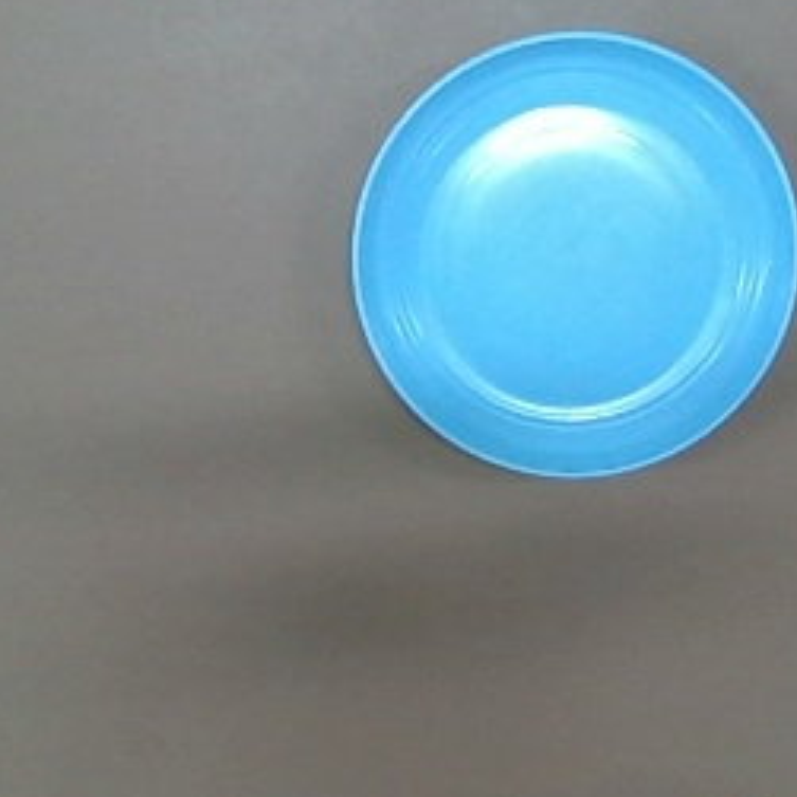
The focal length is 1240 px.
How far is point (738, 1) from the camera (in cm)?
54.8
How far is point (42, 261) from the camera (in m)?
0.571
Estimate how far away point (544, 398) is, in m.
0.568
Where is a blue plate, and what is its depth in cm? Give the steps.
Pixel: (582, 252)
Edges: (576, 33), (576, 477)
Size in pixels = 477 − 33 = 444 px
Physical size ≈ 19.6 cm
Depth = focal length × physical size / size in pixels = 1240 × 19.6 / 444 = 54.7 cm
